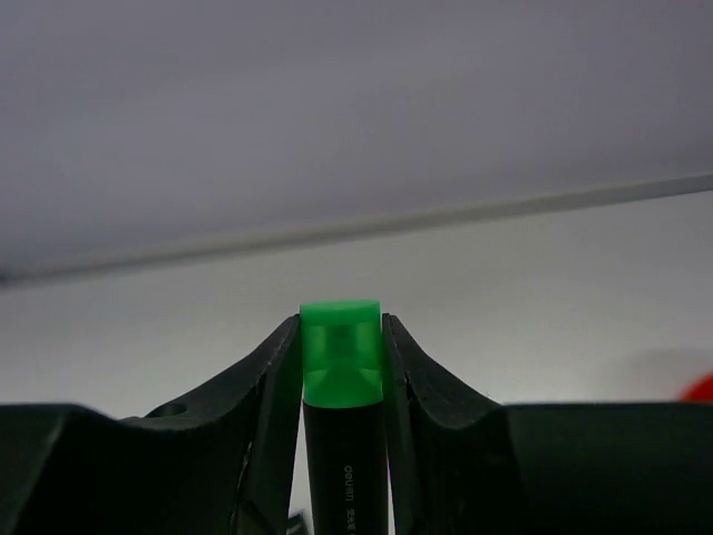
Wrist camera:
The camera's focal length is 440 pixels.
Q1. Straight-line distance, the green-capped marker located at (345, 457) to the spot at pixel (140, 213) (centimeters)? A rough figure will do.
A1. 56

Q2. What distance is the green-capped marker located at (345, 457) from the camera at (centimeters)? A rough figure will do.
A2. 13

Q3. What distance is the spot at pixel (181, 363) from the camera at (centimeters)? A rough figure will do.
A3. 50

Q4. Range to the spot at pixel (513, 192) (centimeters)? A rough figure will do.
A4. 53

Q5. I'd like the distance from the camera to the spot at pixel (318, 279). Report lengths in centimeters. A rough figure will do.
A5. 53

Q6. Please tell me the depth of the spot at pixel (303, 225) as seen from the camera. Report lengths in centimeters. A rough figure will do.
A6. 60

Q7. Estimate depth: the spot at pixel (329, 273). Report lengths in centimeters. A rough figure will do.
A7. 53

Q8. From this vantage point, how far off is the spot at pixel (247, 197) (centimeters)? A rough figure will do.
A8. 56

